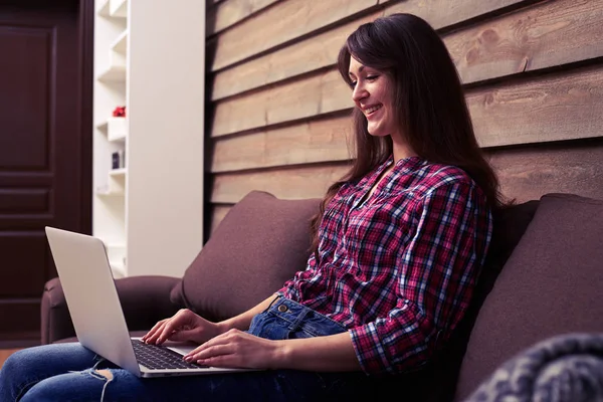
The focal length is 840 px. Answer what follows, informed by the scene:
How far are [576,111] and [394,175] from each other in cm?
42

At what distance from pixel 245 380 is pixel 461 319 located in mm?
427

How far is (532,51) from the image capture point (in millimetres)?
1920

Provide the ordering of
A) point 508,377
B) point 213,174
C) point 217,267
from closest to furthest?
1. point 508,377
2. point 217,267
3. point 213,174

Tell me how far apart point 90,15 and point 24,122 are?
831 millimetres

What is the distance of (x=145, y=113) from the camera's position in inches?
155

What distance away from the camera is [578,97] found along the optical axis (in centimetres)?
179

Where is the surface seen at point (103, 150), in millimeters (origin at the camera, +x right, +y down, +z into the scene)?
(-1183, -302, 5008)

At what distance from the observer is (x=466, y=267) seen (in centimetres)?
157

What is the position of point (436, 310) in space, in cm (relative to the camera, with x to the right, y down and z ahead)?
(25, 20, 154)

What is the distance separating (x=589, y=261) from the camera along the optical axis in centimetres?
132

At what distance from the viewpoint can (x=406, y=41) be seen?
5.73 feet

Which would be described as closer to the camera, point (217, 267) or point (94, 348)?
point (94, 348)

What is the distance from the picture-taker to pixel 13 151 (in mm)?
5270

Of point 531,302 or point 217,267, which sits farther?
point 217,267

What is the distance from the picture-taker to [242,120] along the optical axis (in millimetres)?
3693

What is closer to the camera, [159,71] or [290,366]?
[290,366]

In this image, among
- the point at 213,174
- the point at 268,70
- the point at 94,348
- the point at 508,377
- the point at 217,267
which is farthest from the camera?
the point at 213,174

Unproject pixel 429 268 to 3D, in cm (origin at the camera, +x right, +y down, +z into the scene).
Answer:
(24, 12, 154)

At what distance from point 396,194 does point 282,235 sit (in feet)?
2.55

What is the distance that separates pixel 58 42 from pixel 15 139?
67 centimetres

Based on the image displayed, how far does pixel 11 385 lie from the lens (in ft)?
5.41

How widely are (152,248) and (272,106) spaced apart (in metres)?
0.97
